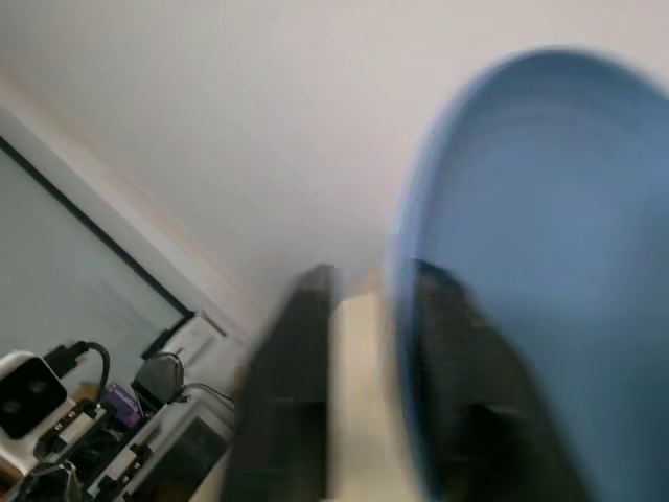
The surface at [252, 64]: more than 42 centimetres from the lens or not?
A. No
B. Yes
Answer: B
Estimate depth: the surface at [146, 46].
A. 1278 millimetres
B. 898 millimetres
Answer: B
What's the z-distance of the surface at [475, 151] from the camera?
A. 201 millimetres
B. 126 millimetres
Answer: B
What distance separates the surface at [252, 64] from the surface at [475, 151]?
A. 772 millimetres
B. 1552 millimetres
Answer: A
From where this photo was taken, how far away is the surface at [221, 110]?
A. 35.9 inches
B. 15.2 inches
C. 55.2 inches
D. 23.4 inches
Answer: A
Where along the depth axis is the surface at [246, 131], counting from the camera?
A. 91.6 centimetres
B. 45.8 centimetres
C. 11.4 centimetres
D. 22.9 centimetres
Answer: A
